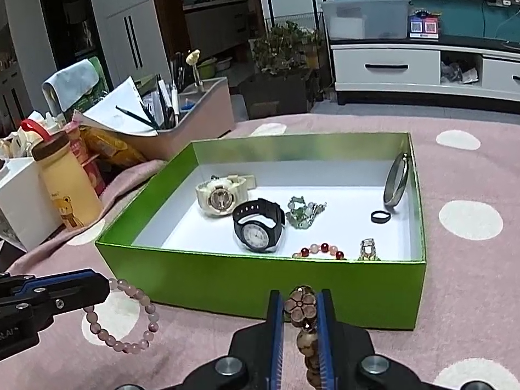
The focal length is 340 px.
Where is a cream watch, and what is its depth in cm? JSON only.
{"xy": [220, 196], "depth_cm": 38.5}
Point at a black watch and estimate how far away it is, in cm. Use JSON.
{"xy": [253, 232], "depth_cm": 32.5}
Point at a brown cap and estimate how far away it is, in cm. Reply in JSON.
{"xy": [46, 148], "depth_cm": 35.4}
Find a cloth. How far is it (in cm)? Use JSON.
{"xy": [77, 79], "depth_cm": 55.7}
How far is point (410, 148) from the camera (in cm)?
33.3
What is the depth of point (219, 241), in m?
0.36
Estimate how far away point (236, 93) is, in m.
2.50
